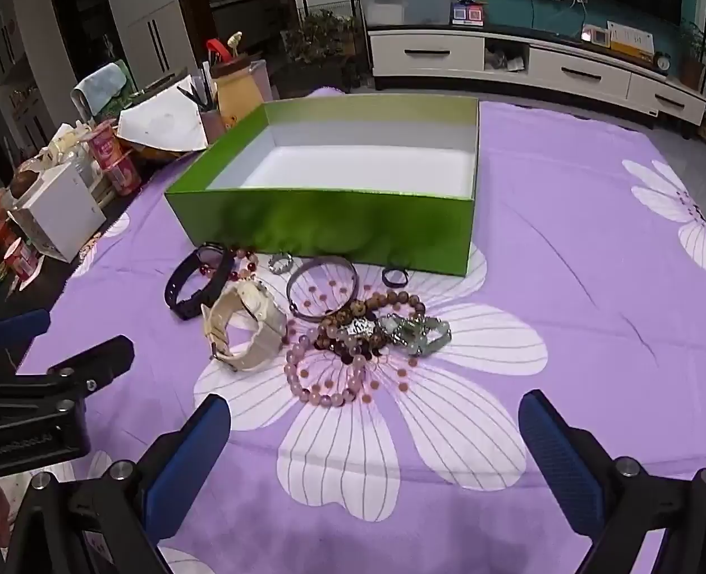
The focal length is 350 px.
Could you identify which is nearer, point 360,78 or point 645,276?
point 645,276

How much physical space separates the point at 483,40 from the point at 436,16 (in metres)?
0.27

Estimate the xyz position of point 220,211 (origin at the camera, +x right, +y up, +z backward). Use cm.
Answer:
(-11.7, 6.7, -28.4)

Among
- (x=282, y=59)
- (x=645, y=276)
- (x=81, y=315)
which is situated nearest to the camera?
(x=645, y=276)

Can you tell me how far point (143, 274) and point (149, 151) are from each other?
0.27m

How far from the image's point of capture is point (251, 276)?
298 millimetres

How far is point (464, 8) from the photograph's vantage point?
129.3 centimetres

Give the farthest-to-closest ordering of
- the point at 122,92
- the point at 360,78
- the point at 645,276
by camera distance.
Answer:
the point at 360,78
the point at 122,92
the point at 645,276

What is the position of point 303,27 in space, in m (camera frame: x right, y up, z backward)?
(-0.314, 1.498, -1.574)

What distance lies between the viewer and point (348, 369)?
8.91 inches

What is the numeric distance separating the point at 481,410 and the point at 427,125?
0.32m

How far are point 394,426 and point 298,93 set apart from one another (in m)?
1.91

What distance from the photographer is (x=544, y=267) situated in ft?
0.84

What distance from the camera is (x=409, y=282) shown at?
0.27 m

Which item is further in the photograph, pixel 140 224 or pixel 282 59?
pixel 282 59

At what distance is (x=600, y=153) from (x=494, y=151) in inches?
6.66

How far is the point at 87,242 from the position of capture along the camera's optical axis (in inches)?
16.18

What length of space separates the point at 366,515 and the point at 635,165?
0.52 m

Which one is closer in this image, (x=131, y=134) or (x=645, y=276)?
(x=645, y=276)

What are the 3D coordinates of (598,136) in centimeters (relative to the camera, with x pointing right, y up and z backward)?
(37.3, 23.8, -39.6)

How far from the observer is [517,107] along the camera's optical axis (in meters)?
0.47

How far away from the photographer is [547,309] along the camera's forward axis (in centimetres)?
22.9

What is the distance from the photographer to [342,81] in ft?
5.25
